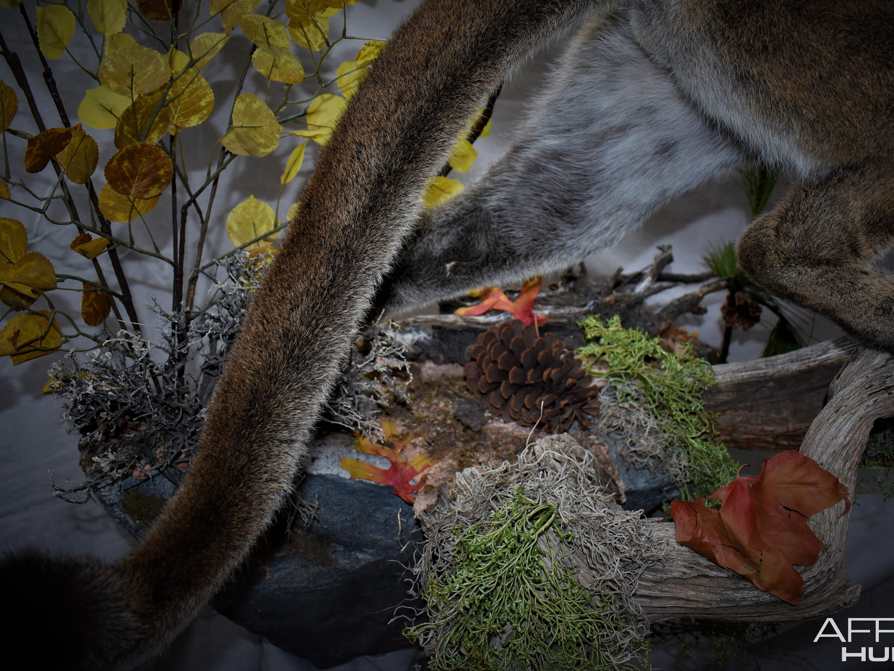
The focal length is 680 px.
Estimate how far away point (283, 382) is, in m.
0.374
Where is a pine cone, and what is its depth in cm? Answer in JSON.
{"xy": [530, 378], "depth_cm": 54.9}
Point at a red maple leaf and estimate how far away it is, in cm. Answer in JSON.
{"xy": [764, 523], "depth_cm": 43.7}
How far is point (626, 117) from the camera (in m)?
0.558
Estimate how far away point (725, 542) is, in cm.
43.6
